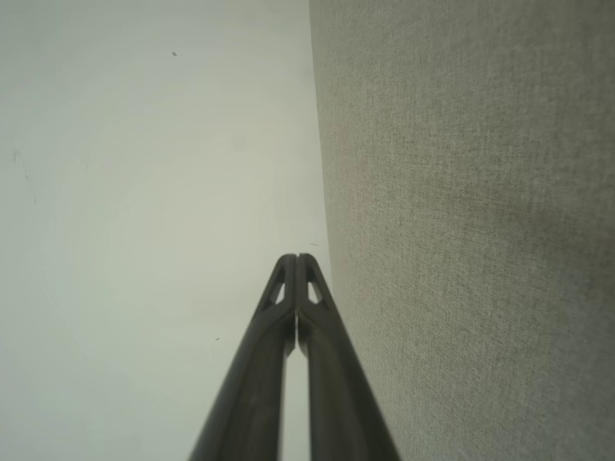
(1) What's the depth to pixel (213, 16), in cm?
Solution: 46.5 cm
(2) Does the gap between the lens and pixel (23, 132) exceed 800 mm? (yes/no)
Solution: no
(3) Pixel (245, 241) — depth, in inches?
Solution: 23.8 in
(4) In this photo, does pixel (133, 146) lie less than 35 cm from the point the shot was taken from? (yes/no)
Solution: no
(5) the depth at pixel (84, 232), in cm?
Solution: 55.5 cm
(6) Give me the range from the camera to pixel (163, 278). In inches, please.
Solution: 23.9 in
